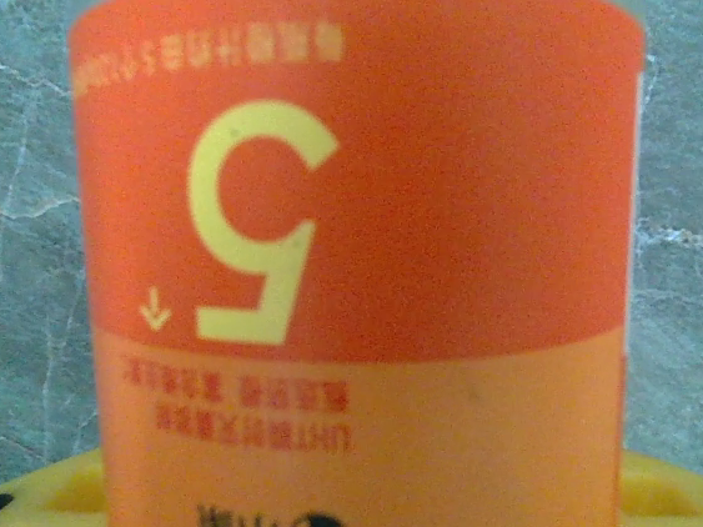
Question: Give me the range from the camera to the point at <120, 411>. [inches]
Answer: about 2 inches

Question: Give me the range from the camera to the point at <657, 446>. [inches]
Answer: about 4 inches

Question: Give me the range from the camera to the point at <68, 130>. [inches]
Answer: about 4 inches

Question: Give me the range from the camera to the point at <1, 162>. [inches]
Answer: about 4 inches

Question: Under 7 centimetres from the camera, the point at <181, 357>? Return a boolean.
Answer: true

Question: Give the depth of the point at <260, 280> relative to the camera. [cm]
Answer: about 4 centimetres

